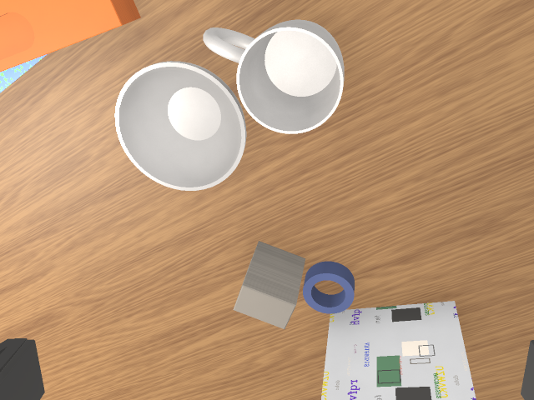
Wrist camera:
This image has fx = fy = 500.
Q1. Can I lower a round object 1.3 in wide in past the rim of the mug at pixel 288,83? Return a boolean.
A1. true

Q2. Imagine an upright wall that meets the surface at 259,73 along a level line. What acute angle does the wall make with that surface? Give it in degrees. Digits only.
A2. 9

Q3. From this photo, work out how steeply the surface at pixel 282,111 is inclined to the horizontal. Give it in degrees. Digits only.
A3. 85

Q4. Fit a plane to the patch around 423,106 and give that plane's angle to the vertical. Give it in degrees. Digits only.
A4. 90

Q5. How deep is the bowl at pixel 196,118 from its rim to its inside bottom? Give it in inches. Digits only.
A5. 1.5

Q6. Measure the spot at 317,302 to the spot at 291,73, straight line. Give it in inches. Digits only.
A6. 8.5

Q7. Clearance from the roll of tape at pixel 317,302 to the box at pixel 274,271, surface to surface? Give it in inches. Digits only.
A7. 0.3

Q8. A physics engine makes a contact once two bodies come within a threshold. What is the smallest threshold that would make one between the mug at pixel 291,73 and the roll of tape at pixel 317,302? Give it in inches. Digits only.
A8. 6.1

